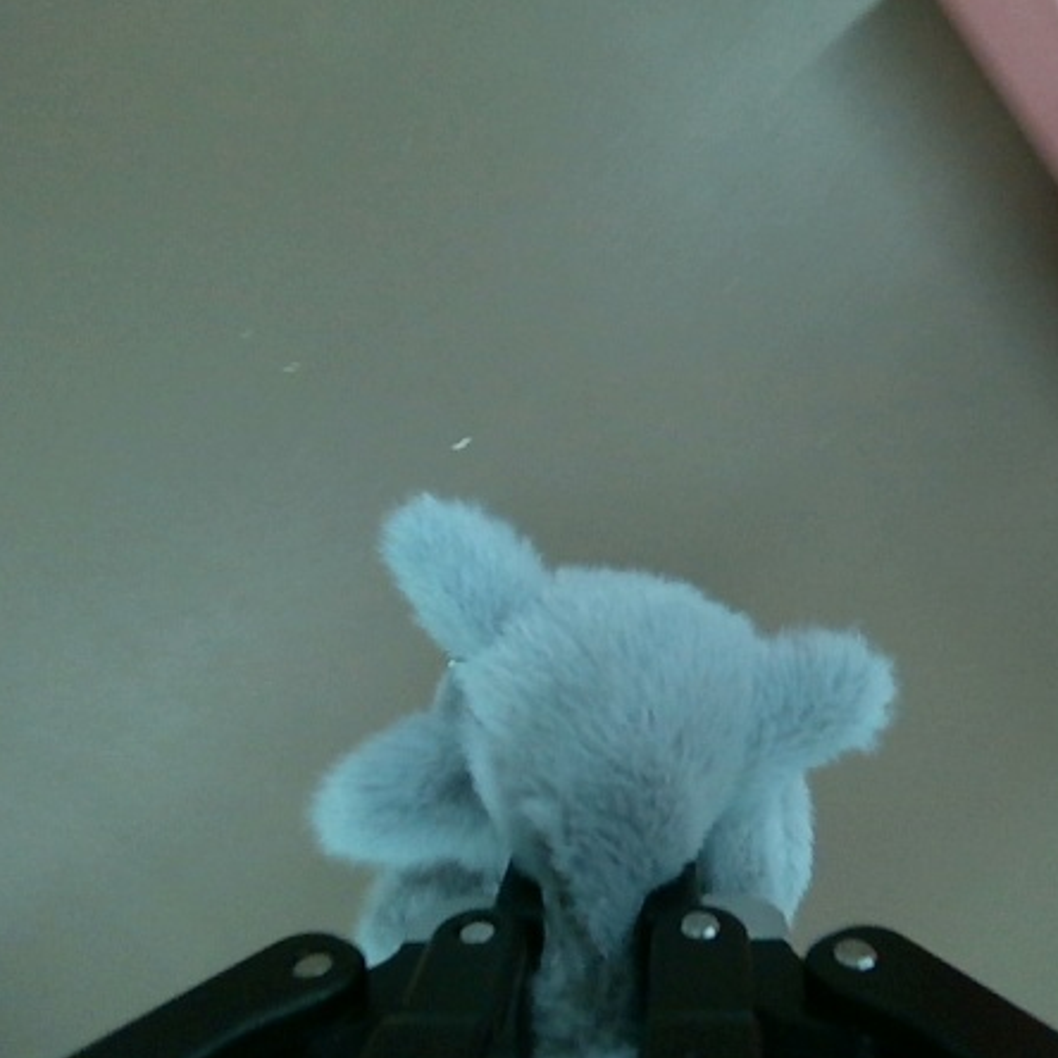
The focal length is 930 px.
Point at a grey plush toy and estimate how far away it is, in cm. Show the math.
Position in the image: (613, 735)
Endpoints: (361, 745), (802, 892)
Size in the image = √((802 - 361)² + (892 - 745)²) = 465 px
Physical size ≈ 7.4 cm
Distance from the camera = focal length × physical size / size in the image = 930 × 7.4 / 465 = 14.8 cm
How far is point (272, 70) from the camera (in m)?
0.400
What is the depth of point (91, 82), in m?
0.401
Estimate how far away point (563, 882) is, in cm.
12.9
